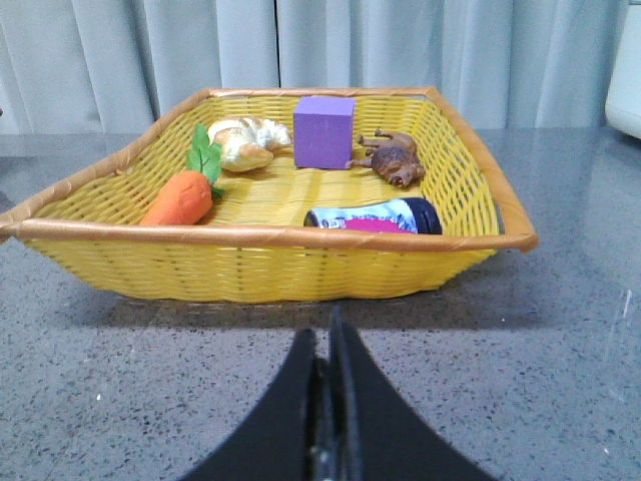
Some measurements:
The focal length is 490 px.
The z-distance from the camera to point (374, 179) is 49.3 cm.
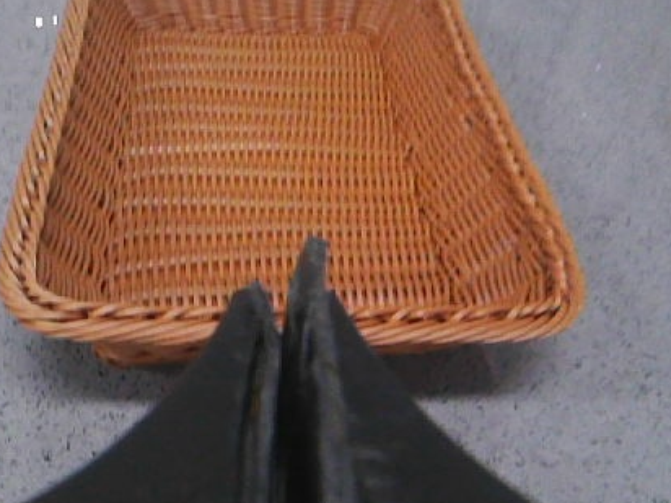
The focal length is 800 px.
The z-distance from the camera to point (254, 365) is 9.9 cm.
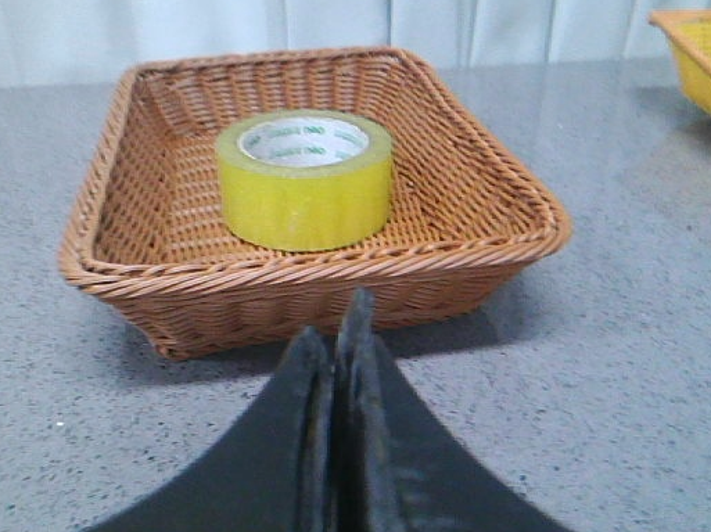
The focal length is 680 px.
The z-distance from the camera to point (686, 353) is 35.0 cm.
